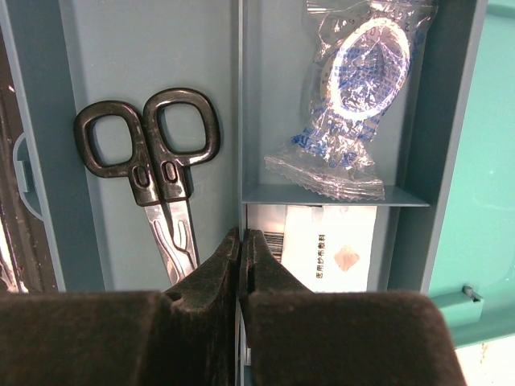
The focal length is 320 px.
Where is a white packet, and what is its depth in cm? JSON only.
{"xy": [334, 248], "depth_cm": 17.4}
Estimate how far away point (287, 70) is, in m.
0.146
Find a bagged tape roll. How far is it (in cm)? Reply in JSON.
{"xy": [354, 104], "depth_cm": 13.9}
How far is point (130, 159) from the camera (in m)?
0.150
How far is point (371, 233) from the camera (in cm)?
17.3
